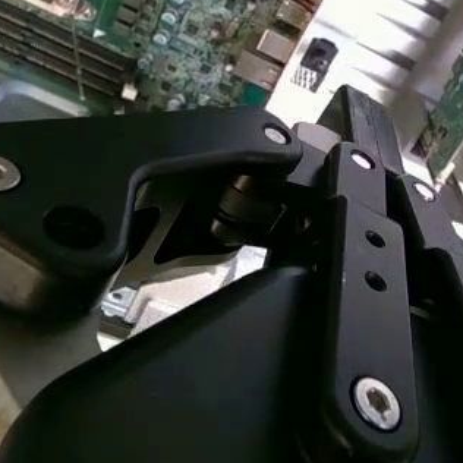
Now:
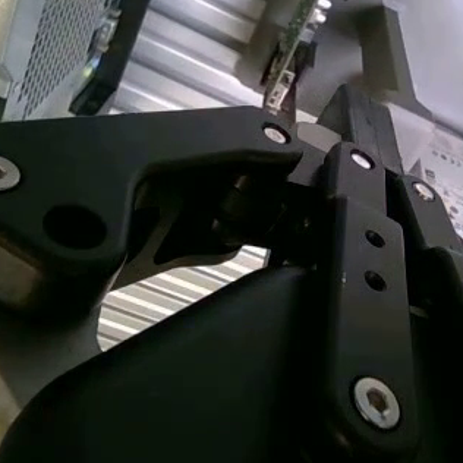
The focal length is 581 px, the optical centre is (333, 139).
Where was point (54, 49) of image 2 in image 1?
hidden
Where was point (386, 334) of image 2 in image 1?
on the gripper
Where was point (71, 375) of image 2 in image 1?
on the gripper
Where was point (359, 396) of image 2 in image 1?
on the gripper
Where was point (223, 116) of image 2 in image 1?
on the gripper
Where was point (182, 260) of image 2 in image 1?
on the gripper
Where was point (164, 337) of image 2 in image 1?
on the gripper
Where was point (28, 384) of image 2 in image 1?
on the gripper
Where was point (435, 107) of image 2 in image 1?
out of view
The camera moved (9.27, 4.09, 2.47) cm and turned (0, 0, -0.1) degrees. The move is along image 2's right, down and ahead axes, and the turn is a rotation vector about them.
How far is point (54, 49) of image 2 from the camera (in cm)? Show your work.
In image 1: hidden, so can't triangulate
Depth ≈ 25.4 cm
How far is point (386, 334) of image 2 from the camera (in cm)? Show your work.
In image 1: it moves with the camera, so can't triangulate
Depth ≈ 7.2 cm
